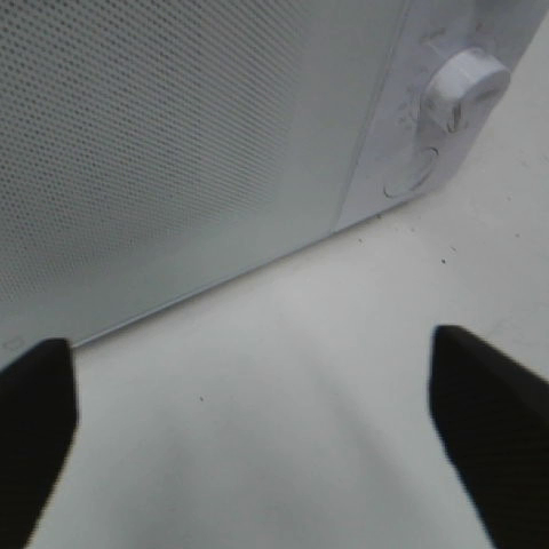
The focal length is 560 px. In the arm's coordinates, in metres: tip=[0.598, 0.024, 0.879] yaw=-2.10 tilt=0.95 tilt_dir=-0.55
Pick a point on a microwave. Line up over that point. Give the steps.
Microwave: pixel (104, 157)
Where the gripper would land: (232, 518)
Error right in the picture ≈ -0.049 m
Error up in the picture ≈ 0.090 m
Picture right, in the arm's axes = (cos(yaw), sin(yaw)) = (cos(-2.10), sin(-2.10)) = (-0.505, -0.863)
Picture up, in the arm's axes = (-sin(yaw), cos(yaw)) = (0.863, -0.505)
Move = error right × picture right + error up × picture up = -0.049 × (-0.505, -0.863) + 0.090 × (0.863, -0.505) = (0.102, -0.003) m
Goal = tip + move = (0.598, 0.024) + (0.102, -0.003) = (0.700, 0.021) m
Length of the move = √(0.102² + (-0.003)²) = 0.102 m
Lined up to begin with (within 0.02 m)? 0.102 ≥ 0.02, so no
